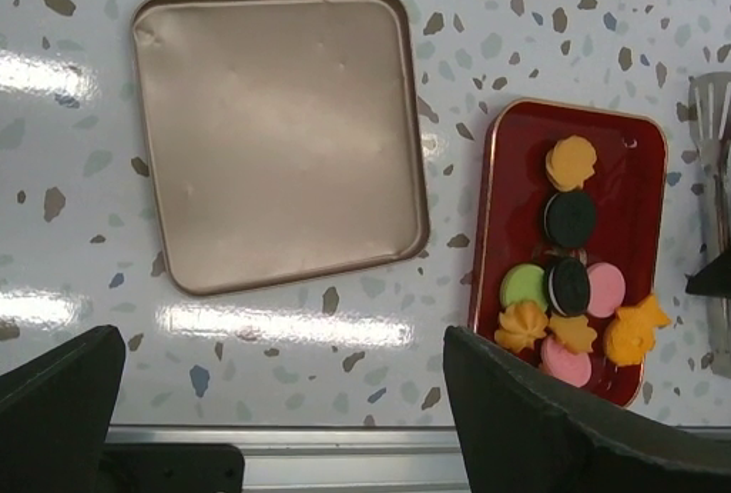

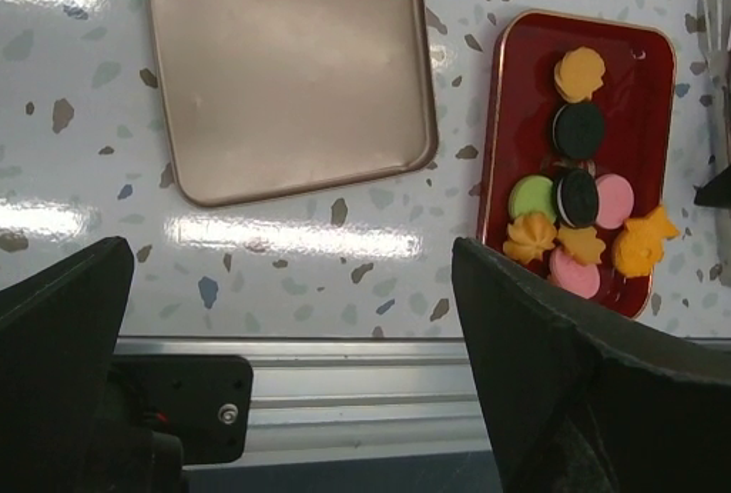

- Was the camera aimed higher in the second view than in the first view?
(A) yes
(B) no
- (B) no
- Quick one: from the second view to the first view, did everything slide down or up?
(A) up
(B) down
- (B) down
